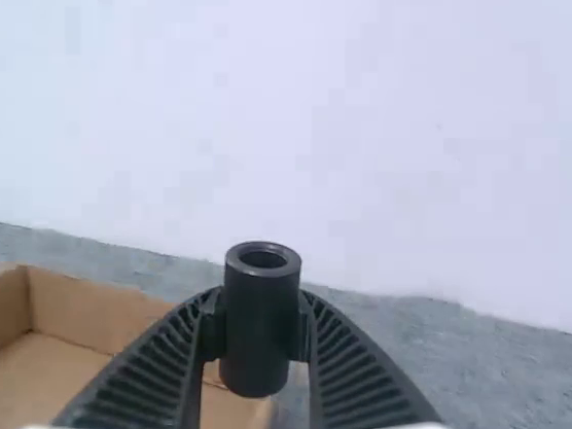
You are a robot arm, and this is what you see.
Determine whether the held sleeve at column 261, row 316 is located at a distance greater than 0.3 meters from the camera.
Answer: Nope
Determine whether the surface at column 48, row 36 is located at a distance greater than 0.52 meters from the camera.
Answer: Nope
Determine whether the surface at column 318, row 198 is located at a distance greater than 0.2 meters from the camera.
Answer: Yep
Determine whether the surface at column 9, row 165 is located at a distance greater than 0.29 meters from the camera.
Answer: Yep
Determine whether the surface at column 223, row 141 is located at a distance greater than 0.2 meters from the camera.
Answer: Yep
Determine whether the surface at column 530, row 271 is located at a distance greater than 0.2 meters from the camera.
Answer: Yep
